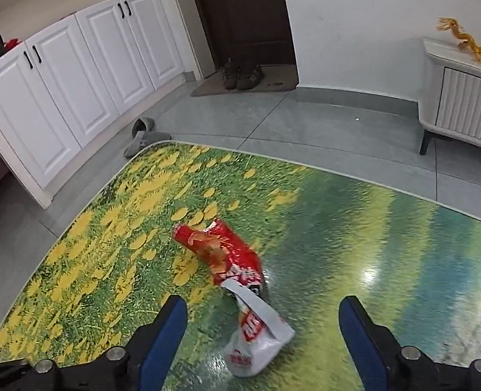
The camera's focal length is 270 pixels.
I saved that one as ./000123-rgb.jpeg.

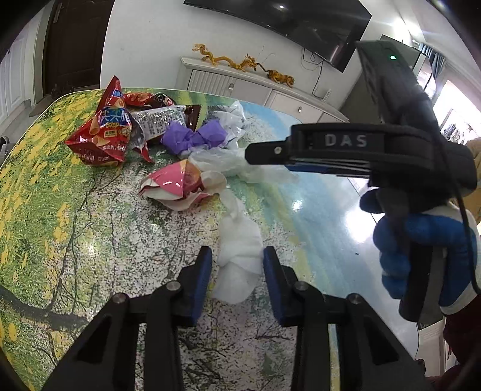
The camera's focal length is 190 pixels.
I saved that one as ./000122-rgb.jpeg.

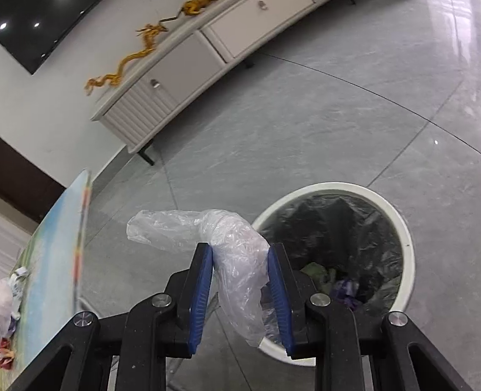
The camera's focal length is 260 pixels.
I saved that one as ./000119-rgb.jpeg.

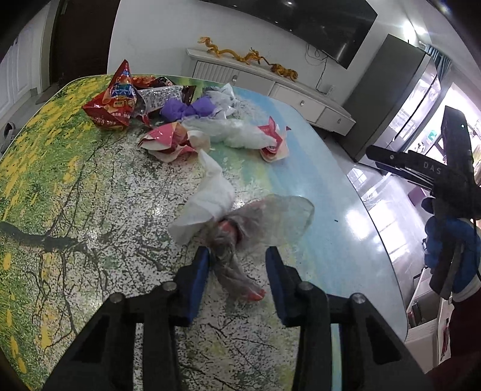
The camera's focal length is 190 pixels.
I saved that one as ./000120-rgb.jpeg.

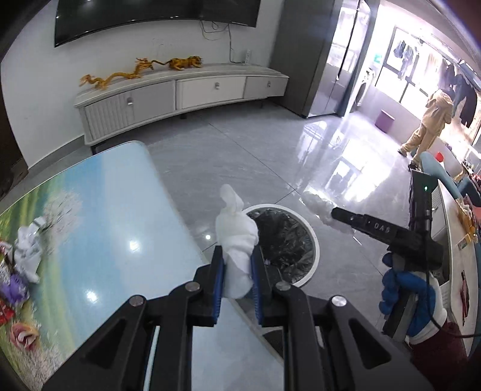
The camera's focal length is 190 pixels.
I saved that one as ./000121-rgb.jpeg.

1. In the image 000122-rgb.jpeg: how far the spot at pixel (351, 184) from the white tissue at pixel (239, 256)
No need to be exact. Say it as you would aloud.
thirty centimetres
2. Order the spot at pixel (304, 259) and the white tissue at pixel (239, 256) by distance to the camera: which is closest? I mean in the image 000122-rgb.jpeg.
the white tissue at pixel (239, 256)
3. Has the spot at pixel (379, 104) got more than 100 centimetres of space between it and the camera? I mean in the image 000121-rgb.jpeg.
yes
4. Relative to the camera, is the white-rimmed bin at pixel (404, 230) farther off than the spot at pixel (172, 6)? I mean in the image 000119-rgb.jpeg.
no
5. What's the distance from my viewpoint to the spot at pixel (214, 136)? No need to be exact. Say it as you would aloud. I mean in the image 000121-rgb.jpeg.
one hundred nineteen centimetres
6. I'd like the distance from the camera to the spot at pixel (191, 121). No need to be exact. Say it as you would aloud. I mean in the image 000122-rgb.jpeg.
twenty centimetres
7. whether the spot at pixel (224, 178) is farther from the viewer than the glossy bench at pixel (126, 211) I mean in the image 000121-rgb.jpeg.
yes
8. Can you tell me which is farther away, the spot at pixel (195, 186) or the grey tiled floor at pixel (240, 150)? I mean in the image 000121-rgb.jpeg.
the grey tiled floor at pixel (240, 150)
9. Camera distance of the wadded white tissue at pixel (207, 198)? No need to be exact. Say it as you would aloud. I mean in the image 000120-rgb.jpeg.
thirteen centimetres
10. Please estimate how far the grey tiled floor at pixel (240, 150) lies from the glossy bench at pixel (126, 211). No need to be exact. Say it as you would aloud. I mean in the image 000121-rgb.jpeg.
ninety-nine centimetres
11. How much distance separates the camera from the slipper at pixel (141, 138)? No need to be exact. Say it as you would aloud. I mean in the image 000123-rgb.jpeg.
one hundred thirty-three centimetres
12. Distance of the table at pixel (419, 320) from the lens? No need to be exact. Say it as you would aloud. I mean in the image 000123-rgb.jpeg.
eleven centimetres
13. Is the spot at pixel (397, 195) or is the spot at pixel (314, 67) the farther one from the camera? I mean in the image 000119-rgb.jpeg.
the spot at pixel (314, 67)
